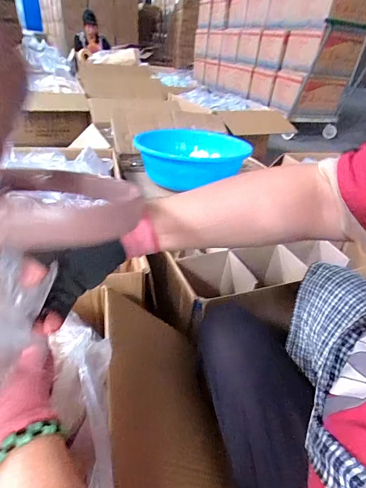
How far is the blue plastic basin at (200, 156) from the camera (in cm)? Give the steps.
Edge pixels: (140, 156), (253, 151)
Actual size ≈ 38.5 cm
Size in pixels = sqrt((253 - 140)^2 + (156 - 151)^2) = 113 px
Focal length ≈ 290 px
Distance = focal length * actual size / size in pixels = 290 * 38.5 / 113 = 98.8 cm
